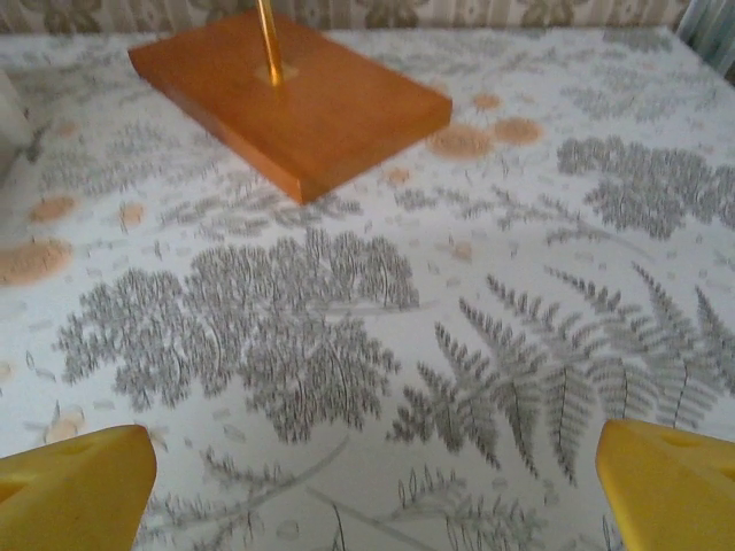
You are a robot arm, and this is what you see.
- farther one between the surface at (562, 90) and the surface at (292, 114): the surface at (562, 90)
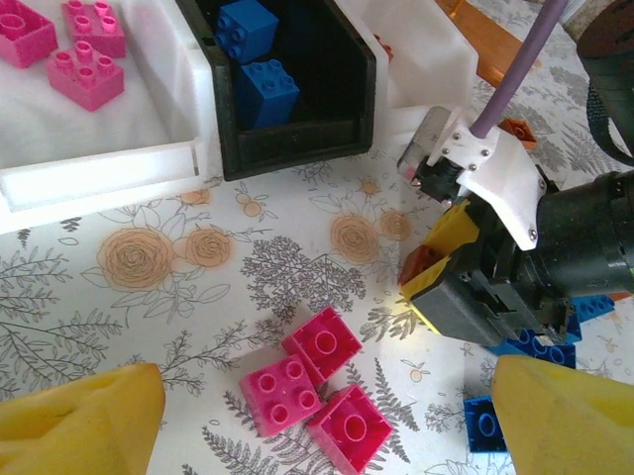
- farther one between the surface at (279, 287) and the surface at (45, 199): the surface at (279, 287)
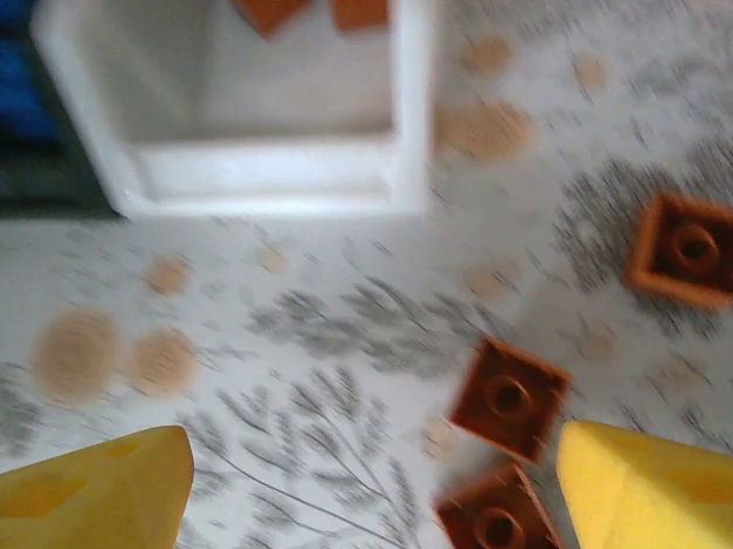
- farther one between the surface at (253, 510) and the surface at (385, 18): the surface at (385, 18)
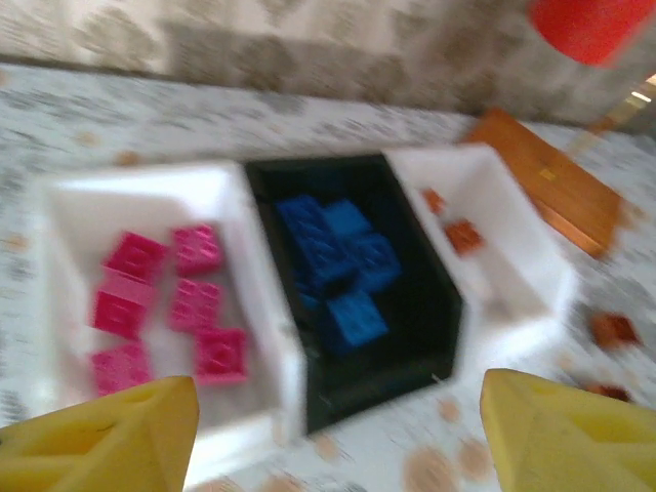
- farther one between the surface at (271, 42) and the surface at (334, 224): the surface at (271, 42)
